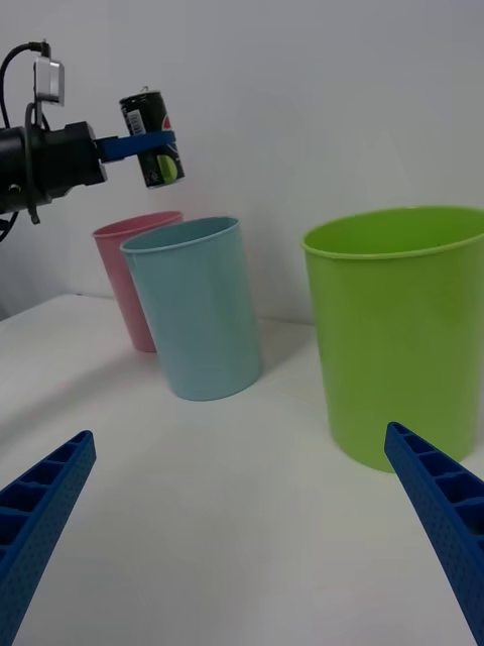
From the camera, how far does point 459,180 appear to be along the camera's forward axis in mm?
435

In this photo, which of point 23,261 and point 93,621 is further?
point 23,261

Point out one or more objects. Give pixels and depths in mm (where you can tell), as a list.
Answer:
- green bin (403,328): 297 mm
- pink bin (127,295)
- can (152,113): 415 mm

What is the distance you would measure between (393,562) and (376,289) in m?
0.214

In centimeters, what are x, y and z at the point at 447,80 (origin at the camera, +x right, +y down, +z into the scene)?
(21.2, -24.9, 39.6)

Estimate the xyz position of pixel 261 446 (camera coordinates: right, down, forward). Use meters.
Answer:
(0.027, 0.135, 0.444)

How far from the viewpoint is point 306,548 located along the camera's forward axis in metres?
0.330

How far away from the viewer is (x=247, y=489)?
39.5 centimetres

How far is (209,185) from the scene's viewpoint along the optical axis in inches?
25.21

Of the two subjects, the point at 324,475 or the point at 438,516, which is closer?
the point at 438,516

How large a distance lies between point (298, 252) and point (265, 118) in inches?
7.71

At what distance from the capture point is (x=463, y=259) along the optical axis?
27.2 cm

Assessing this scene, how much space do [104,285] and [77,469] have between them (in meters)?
0.943

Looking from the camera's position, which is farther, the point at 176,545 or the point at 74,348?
the point at 74,348

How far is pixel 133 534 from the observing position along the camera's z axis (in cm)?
37.2

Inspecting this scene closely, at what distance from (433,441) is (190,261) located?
11.76 inches

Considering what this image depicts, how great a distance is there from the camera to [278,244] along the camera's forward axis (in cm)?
63.0

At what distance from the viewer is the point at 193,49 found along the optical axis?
54.0 cm
